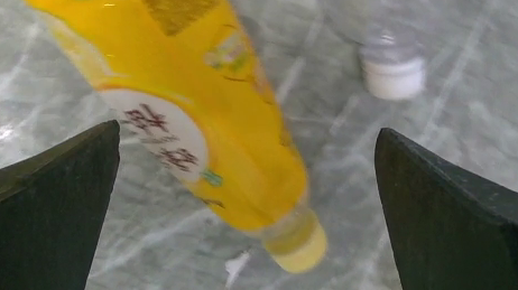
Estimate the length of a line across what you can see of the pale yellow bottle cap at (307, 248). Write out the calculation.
True size ≈ 2.7 cm
Edges: (283, 268), (326, 235)
Apparent size = √((326 − 283)² + (268 − 235)²) = 54 px
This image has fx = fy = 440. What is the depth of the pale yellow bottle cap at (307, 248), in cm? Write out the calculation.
Depth = focal length × true size / apparent size = 440 × 2.7 / 54 = 22.0 cm
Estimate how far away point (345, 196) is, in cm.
26.3
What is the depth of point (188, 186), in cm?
19.1
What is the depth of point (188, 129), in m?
0.166
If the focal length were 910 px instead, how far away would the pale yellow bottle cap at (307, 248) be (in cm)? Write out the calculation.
Depth = focal length × true size / apparent size = 910 × 2.7 / 54 = 45.5 cm
